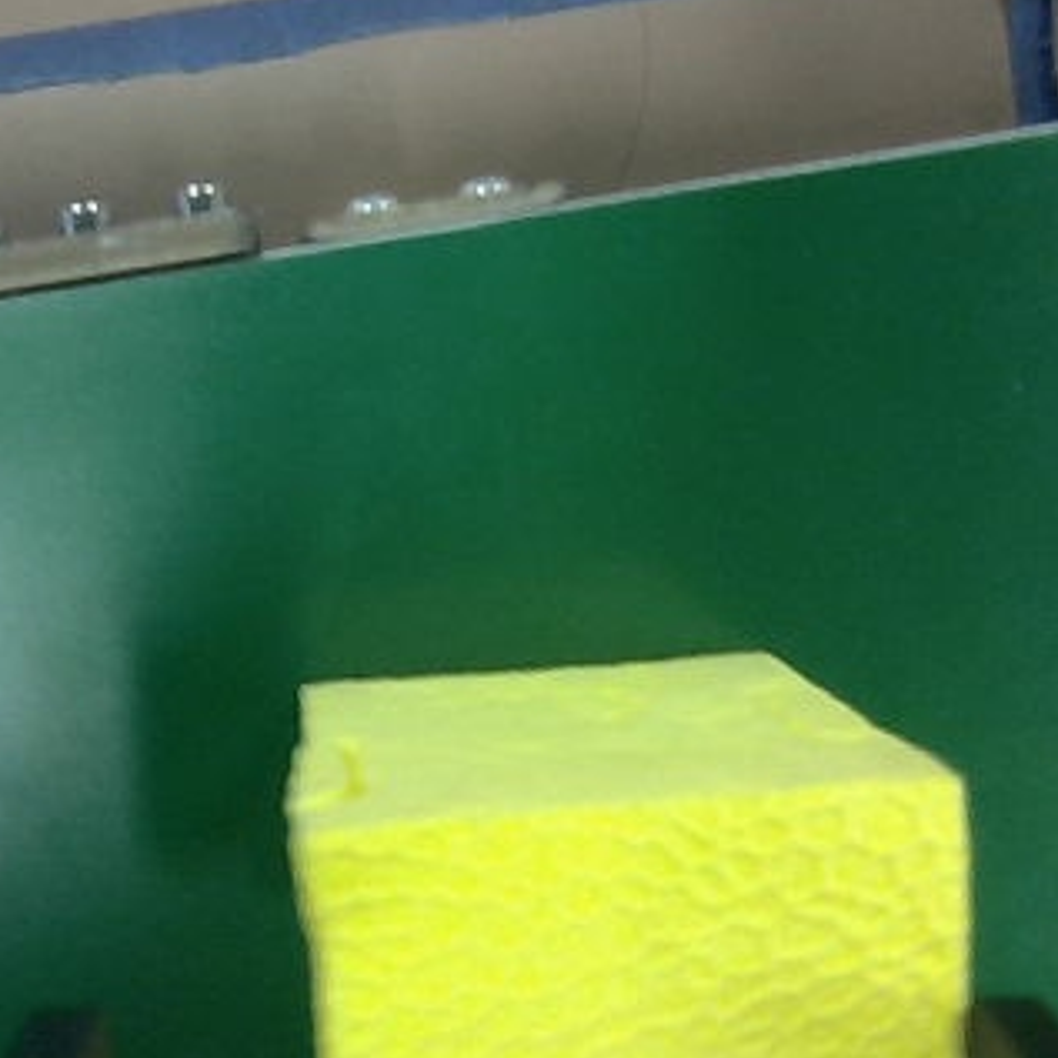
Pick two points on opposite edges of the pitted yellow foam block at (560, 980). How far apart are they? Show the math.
Physical size ~ 6.1 cm
Edges: (314, 984), (965, 974)
Apparent size = sqrt((965 - 314)**2 + (984 - 974)**2) = 651 px
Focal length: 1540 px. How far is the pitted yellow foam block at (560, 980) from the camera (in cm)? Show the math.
Distance = focal length * physical size / apparent size = 1540 * 6.1 / 651 = 14.4 cm
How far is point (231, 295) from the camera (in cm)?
19.1
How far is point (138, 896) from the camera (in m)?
0.198
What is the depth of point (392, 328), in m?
0.193
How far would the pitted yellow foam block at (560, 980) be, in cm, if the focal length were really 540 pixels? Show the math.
Distance = focal length * physical size / apparent size = 540 * 6.1 / 651 = 5.1 cm
